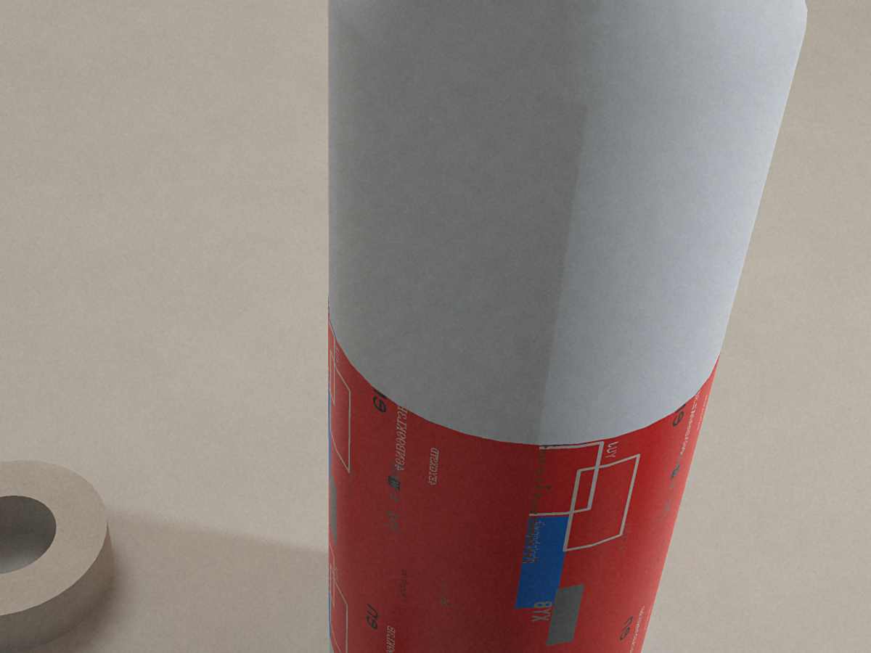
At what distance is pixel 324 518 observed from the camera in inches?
17.23

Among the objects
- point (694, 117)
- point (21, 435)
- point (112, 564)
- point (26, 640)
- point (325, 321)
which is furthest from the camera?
point (325, 321)

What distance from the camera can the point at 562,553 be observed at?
27.6cm

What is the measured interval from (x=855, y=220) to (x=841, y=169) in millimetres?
43

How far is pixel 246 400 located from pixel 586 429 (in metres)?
0.249

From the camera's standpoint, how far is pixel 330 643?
0.355m

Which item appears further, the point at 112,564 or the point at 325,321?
the point at 325,321

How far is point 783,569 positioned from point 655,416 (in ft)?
0.650

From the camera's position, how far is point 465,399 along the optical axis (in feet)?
0.815

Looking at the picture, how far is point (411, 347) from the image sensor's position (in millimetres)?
248

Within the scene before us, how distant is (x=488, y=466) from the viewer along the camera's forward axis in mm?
259

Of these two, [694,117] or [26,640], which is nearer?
[694,117]

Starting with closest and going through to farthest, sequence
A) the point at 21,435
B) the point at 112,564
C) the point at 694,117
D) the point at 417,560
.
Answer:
the point at 694,117
the point at 417,560
the point at 112,564
the point at 21,435

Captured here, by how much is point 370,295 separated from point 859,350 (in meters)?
0.328

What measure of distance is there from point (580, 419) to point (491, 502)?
29 millimetres

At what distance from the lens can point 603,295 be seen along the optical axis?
9.03 inches

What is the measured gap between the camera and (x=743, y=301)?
0.540 metres

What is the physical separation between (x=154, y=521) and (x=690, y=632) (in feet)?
0.594

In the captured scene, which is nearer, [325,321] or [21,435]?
[21,435]

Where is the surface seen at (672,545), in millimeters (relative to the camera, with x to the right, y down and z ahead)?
(81, 75, 437)

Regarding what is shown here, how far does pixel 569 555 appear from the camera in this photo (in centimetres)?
27.8

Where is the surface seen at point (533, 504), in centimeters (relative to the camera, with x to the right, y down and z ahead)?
(2.0, 3.7, 26.5)

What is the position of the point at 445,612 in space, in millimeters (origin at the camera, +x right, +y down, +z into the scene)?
(2, 65, 292)
